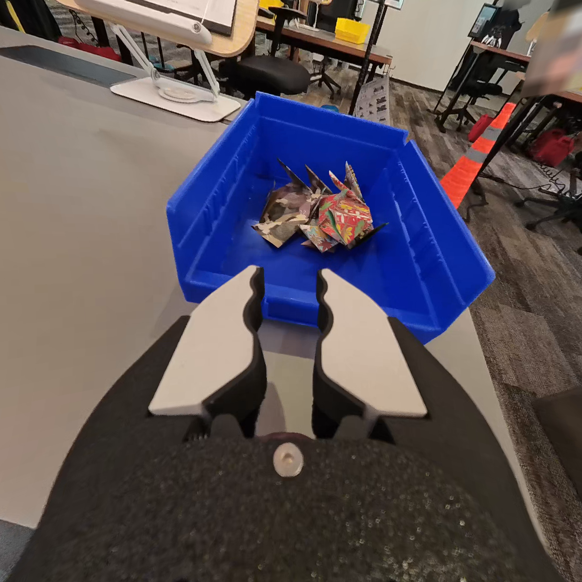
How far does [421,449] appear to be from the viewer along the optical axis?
0.055 metres

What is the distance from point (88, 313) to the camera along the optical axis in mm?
200

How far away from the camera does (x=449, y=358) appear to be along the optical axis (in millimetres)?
239

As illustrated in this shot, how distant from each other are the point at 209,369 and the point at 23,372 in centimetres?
18.7

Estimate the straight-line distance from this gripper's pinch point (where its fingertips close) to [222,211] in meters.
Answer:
0.130

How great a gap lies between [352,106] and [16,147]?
1.771 m

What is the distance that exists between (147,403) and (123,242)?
9.77 inches

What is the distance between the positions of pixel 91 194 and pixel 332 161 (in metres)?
0.320

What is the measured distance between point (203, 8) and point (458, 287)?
53.0cm

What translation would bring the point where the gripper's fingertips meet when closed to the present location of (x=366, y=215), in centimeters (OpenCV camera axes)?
(9.6, -8.4, 16.6)

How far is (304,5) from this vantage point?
8.154 ft

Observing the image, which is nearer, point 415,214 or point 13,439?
point 13,439

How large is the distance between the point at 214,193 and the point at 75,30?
4.210m

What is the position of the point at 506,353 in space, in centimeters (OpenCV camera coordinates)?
(101.4, 29.3, 114.9)

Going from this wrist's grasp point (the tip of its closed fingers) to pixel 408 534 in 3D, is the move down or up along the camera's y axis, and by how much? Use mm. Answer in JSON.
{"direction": "down", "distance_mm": 51}

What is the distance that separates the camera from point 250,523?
4.1cm

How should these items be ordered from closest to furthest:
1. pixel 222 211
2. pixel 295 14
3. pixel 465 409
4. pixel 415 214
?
pixel 465 409 < pixel 222 211 < pixel 415 214 < pixel 295 14

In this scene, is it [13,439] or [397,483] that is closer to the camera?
[397,483]

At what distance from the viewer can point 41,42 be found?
1.948 feet

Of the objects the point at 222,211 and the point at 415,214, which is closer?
the point at 222,211

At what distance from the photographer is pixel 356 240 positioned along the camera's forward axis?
0.300 m

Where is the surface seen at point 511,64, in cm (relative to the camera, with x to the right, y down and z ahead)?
(261.0, -267.4, 288.6)

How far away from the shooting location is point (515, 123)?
1989 millimetres

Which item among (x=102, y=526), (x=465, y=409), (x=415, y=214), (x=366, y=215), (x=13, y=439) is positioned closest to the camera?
(x=102, y=526)

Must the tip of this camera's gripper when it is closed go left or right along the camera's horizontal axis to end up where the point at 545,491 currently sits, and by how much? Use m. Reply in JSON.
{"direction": "right", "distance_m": 0.845}

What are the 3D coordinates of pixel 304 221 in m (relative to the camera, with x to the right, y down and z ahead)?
(0.016, -0.085, 0.297)

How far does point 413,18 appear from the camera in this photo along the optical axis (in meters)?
4.243
